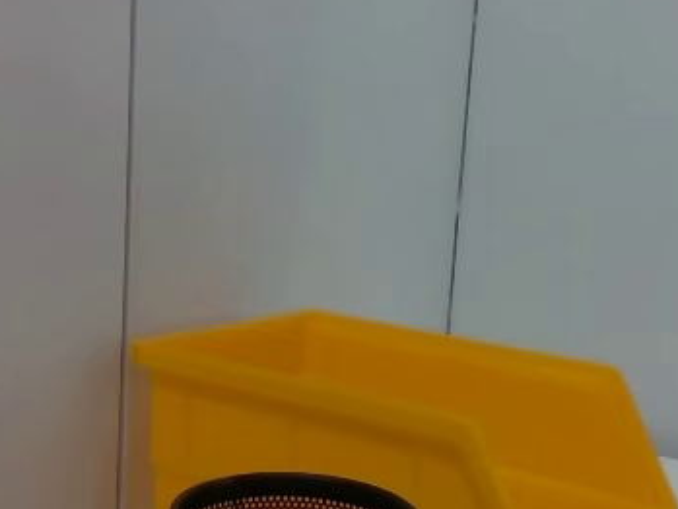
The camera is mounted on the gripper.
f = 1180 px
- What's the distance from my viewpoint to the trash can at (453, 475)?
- 0.452 meters
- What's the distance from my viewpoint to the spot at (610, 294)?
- 0.858 meters
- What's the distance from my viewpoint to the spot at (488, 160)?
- 0.888 meters
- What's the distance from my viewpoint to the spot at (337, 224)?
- 0.742 meters
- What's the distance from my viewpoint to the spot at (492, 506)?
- 0.442 meters
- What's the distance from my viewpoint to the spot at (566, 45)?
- 0.854 meters
